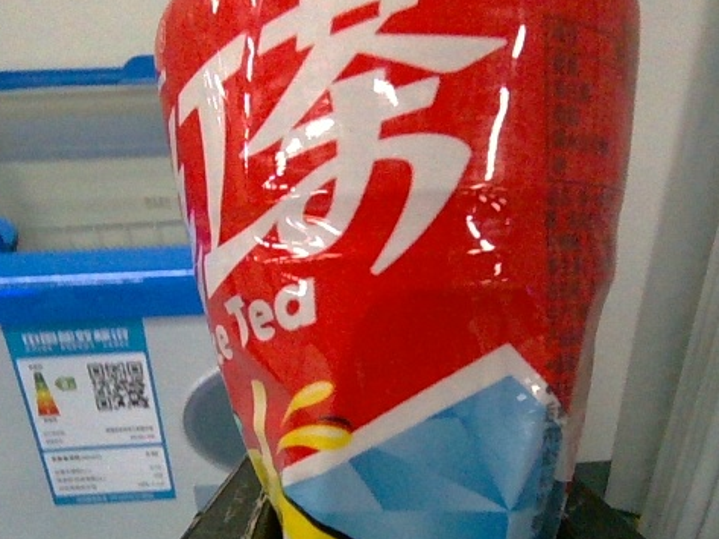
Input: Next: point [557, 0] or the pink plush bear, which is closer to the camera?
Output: not found
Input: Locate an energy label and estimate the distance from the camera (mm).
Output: [98, 410], 269 mm
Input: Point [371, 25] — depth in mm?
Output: 64 mm
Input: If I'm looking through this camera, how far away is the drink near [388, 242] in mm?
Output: 63 mm
